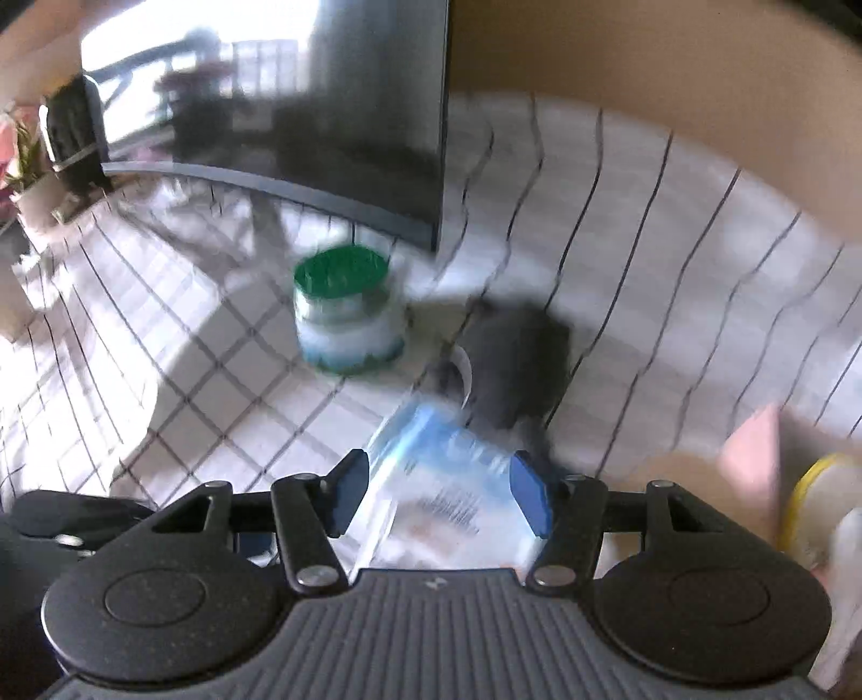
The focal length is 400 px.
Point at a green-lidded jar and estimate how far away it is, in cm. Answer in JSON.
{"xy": [351, 327], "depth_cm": 25.6}
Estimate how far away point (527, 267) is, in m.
0.298
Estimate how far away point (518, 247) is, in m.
0.300
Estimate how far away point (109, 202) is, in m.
0.553
